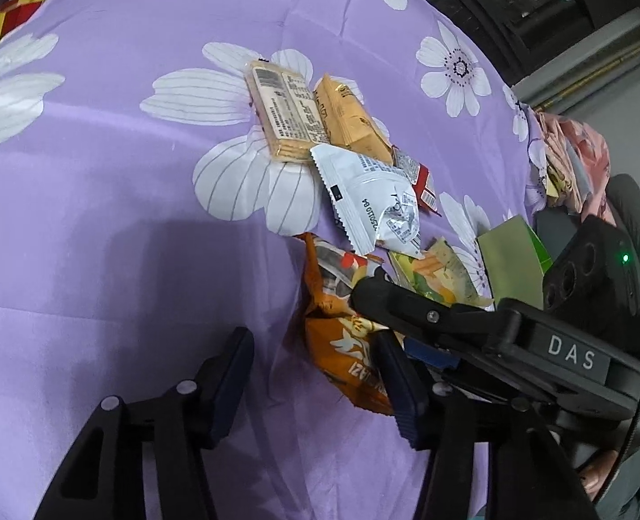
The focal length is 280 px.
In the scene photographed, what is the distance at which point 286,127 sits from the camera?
17.6cm

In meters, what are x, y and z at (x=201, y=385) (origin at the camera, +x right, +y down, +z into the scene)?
(-0.038, 0.040, 0.076)

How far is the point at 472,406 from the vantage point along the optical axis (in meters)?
0.064

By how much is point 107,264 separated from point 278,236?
9.4cm

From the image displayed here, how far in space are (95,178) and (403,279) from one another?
0.206 metres

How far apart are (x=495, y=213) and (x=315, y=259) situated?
1.654 ft

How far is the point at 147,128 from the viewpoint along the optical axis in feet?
0.415

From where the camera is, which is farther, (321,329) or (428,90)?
(428,90)

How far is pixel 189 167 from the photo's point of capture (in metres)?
0.136

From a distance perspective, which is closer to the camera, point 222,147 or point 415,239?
point 222,147

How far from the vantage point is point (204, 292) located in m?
0.117

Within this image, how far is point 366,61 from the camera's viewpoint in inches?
14.67

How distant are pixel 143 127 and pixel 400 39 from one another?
1.667 feet

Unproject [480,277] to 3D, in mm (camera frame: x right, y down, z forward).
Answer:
(196, 20, 292)

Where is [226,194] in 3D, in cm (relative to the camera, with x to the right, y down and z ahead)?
(-5.2, -3.7, 14.4)

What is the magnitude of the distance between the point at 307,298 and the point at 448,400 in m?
0.094

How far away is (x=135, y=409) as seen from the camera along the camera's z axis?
6.3 centimetres

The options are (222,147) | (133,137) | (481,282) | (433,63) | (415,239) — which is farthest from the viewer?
(433,63)

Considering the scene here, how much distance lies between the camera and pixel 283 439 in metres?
0.107

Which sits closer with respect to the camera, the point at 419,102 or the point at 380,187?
the point at 380,187

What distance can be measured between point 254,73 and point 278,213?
13.0cm

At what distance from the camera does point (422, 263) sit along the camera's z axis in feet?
0.641

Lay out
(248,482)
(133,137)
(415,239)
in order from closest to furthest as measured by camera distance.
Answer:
1. (248,482)
2. (133,137)
3. (415,239)
